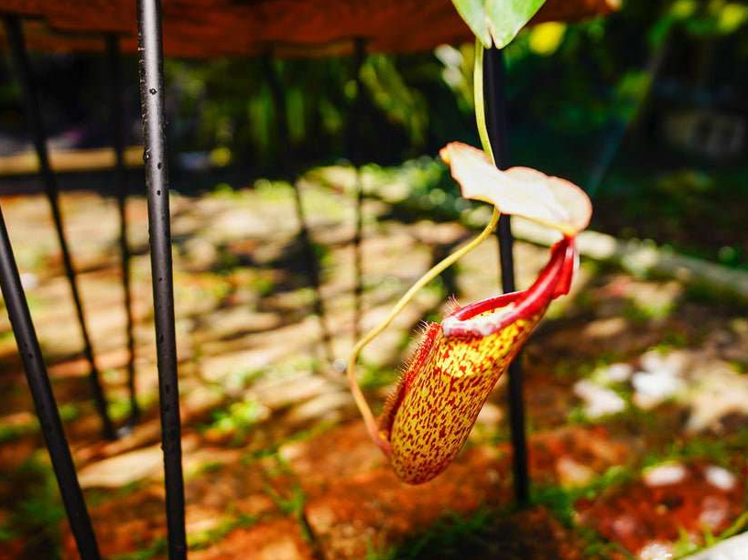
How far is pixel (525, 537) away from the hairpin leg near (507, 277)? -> 21.3 centimeters
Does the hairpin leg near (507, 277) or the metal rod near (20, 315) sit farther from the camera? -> the hairpin leg
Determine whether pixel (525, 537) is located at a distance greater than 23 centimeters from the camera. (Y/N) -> Y
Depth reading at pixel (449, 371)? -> 32.8 centimeters
